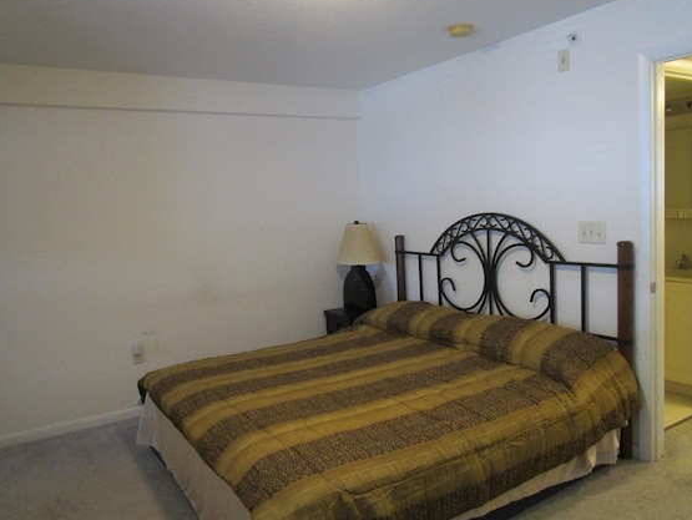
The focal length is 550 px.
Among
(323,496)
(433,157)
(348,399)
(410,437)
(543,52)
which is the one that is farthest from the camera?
(433,157)

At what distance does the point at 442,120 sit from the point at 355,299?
1.39 meters

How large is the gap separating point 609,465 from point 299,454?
1633 millimetres

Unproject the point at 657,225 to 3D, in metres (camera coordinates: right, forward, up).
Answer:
(1.42, 2.48, 0.16)

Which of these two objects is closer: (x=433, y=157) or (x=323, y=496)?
(x=323, y=496)

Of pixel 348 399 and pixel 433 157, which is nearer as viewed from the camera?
pixel 348 399

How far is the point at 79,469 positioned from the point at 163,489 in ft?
1.90

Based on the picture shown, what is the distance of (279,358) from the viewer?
3015 mm

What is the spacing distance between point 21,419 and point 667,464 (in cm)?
352

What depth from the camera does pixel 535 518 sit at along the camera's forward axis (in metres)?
2.23

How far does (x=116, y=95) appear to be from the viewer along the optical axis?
3.42 metres

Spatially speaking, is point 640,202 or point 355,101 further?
point 355,101

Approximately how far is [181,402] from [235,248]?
5.26 ft

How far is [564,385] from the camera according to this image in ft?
7.71

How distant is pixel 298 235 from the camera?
416cm

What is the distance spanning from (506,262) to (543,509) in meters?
1.37

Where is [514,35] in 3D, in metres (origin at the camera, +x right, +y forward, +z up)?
(0.92, 2.99, 1.22)

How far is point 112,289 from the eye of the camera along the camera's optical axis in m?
3.51

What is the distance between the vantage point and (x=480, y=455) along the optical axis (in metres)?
1.95

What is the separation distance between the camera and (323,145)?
13.8 feet

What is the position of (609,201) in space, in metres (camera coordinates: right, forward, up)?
(1.27, 2.64, 0.28)

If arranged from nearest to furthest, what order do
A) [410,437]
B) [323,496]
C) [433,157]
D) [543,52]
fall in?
[323,496]
[410,437]
[543,52]
[433,157]

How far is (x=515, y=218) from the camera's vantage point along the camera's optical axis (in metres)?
3.09
